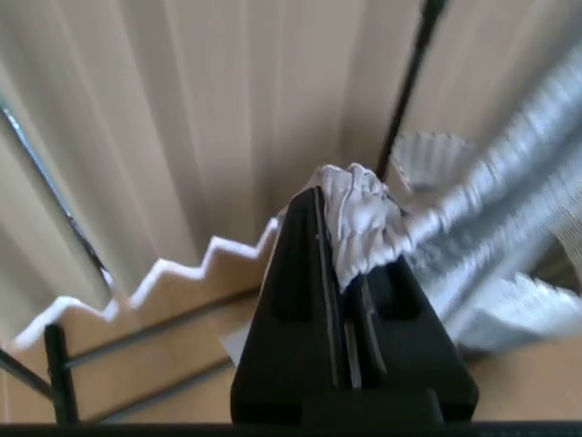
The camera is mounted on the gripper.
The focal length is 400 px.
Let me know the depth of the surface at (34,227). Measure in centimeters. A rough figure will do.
I'd estimate 84 centimeters.
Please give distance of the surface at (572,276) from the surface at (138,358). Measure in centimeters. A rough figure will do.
Estimated: 107 centimeters.
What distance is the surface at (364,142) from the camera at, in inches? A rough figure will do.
Around 42 inches.
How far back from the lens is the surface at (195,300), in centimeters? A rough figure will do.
The camera is 113 centimeters from the surface at (195,300).
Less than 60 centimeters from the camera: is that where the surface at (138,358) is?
No
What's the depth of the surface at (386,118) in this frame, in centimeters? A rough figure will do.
It's roughly 102 centimeters from the lens.
